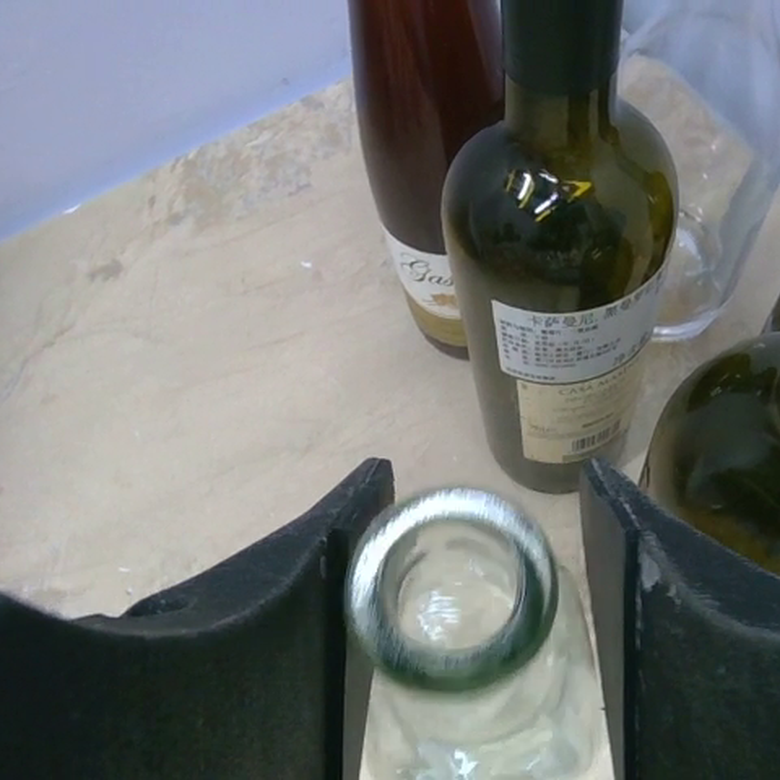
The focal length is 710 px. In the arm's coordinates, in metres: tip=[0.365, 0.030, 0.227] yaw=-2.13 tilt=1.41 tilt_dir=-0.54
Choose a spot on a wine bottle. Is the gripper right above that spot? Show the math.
Wine bottle: at (559, 190)
Going straight down, the gripper lands at: (537, 651)
Offset right in the picture ~ 0.019 m
Offset up in the picture ~ 0.083 m
Picture right, in the arm's axes = (cos(yaw), sin(yaw)) = (cos(-2.13), sin(-2.13)) = (-0.531, -0.848)
Picture up, in the arm's axes = (-sin(yaw), cos(yaw)) = (0.848, -0.531)
Move = offset right * picture right + offset up * picture up = 0.019 * (-0.531, -0.848) + 0.083 * (0.848, -0.531) = (0.060, -0.060) m
Target = tip + move = (0.365, 0.030) + (0.060, -0.060) = (0.425, -0.030) m
Distance to move = sqrt(0.060**2 + (-0.060)**2) = 0.085 m
Lined up (within 0.02 m)? 0.085 >= 0.02, so no
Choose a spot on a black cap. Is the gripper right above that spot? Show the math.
Black cap: at (559, 31)
Going straight down, the gripper lands at: (537, 651)
Offset right in the picture ~ 0.020 m
Offset up in the picture ~ 0.088 m
Picture right, in the arm's axes = (cos(yaw), sin(yaw)) = (cos(-2.13), sin(-2.13)) = (-0.531, -0.848)
Picture up, in the arm's axes = (-sin(yaw), cos(yaw)) = (0.848, -0.531)
Move = offset right * picture right + offset up * picture up = 0.020 * (-0.531, -0.848) + 0.088 * (0.848, -0.531) = (0.064, -0.064) m
Target = tip + move = (0.365, 0.030) + (0.064, -0.064) = (0.429, -0.034) m
Distance to move = sqrt(0.064**2 + (-0.064)**2) = 0.091 m
Lined up (within 0.02 m)? 0.091 >= 0.02, so no
